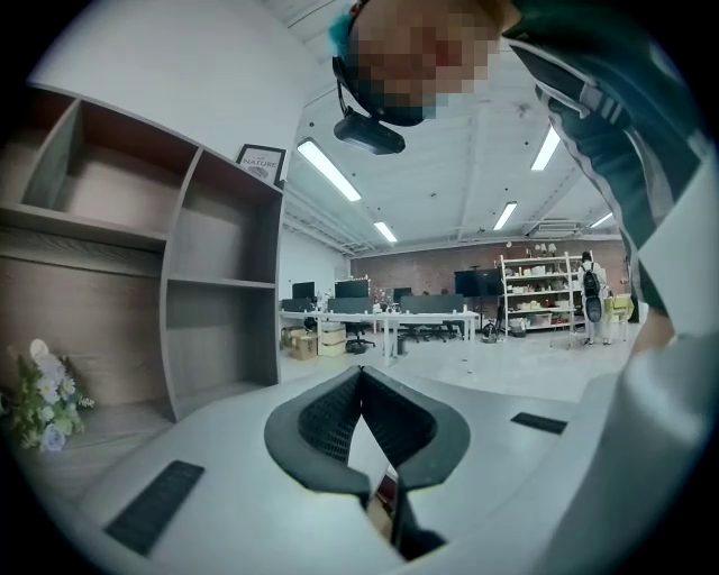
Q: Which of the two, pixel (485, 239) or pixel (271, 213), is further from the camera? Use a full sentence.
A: Of the pair pixel (485, 239) and pixel (271, 213), the one farther out is pixel (485, 239).
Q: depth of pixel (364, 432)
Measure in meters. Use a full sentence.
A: Measured from the camera, pixel (364, 432) is 0.99 meters away.
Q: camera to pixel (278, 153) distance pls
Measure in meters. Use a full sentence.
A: The camera is separated from pixel (278, 153) by 0.47 meters.
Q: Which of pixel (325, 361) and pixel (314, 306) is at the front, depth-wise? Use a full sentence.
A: Between pixel (325, 361) and pixel (314, 306), the one that comes first in depth is pixel (325, 361).
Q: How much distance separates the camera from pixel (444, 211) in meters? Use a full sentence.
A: Relative to the camera, pixel (444, 211) sits at a depth of 3.47 meters.
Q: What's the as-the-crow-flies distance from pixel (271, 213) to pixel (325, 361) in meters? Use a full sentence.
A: From pixel (271, 213) to pixel (325, 361) it is 2.67 meters.
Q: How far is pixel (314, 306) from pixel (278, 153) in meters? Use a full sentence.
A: A string stretched from pixel (314, 306) to pixel (278, 153) would measure 2.88 meters.
